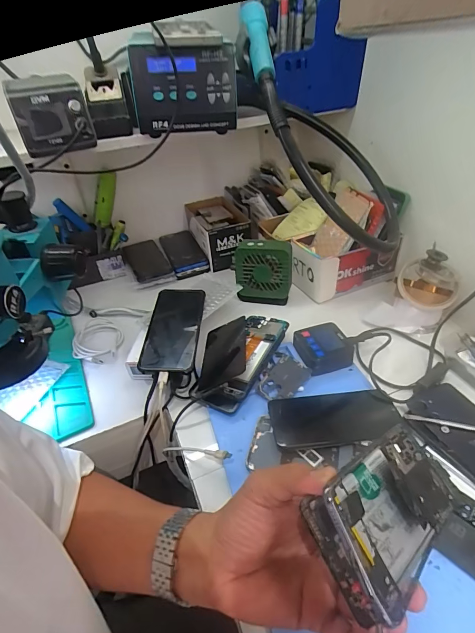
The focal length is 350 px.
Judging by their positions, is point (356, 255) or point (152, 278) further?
point (152, 278)

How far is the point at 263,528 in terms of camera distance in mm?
243

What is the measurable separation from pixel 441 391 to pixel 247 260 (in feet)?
1.14

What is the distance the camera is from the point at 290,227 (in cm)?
69.6

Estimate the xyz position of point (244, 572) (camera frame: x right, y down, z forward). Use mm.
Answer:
(5, 181, 248)

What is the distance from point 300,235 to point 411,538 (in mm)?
519

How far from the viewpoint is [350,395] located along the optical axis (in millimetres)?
456

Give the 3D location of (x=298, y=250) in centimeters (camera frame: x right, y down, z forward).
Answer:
(11.1, -11.8, 62.9)

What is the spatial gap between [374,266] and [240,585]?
1.781 feet

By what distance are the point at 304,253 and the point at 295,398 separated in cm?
28.1

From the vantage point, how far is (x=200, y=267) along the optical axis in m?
0.74

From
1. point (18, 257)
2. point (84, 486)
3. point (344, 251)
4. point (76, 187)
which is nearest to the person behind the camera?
point (84, 486)

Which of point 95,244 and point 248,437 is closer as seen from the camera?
point 248,437

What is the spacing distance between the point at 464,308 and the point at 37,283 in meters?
0.62

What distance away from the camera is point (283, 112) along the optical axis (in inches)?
23.56

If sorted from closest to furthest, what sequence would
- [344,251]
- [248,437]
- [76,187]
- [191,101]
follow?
1. [248,437]
2. [191,101]
3. [344,251]
4. [76,187]

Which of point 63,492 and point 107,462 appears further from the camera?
point 107,462

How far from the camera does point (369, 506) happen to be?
0.776 ft

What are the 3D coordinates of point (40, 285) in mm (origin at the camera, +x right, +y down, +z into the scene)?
(-270, -42, 480)

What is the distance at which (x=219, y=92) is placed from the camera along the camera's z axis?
0.53 m

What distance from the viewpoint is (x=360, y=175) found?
0.71 metres

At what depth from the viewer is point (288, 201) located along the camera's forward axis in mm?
728

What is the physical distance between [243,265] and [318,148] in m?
0.31
